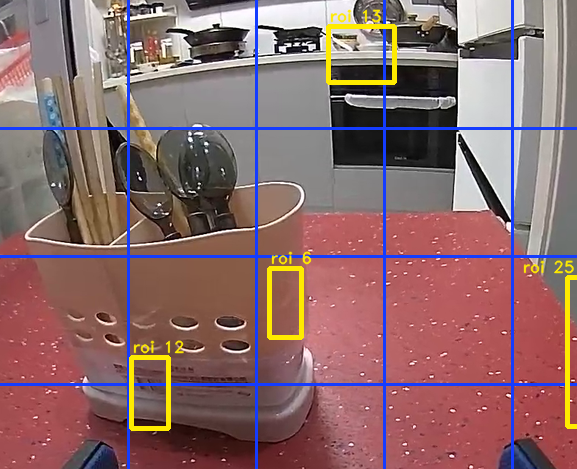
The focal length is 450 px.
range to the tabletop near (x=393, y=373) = 1 ft
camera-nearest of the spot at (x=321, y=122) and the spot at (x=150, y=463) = the spot at (x=150, y=463)
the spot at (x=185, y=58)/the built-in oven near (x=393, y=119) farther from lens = the spot at (x=185, y=58)
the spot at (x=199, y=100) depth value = 7 ft
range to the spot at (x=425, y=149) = 6 ft
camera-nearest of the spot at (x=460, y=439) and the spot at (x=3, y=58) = the spot at (x=460, y=439)
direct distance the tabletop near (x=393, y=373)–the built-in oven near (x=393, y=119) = 6 ft
